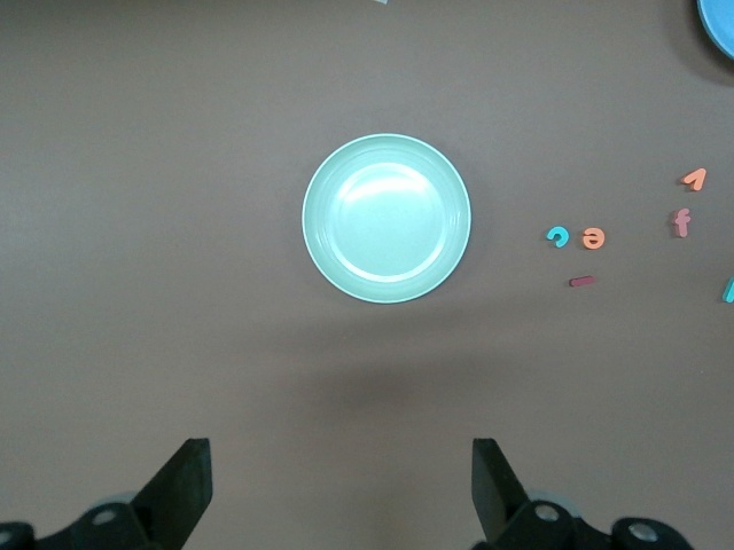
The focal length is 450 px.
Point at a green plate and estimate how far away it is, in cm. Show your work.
Pixel: (385, 203)
Endpoints: (386, 134), (386, 303)
Apparent size = 303 − 134 = 169 px
Actual size ≈ 19.8 cm
Depth = focal length × actual size / apparent size = 450 × 19.8 / 169 = 52.7 cm
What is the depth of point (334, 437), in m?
0.58
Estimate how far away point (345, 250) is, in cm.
54.4
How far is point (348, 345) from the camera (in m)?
0.57
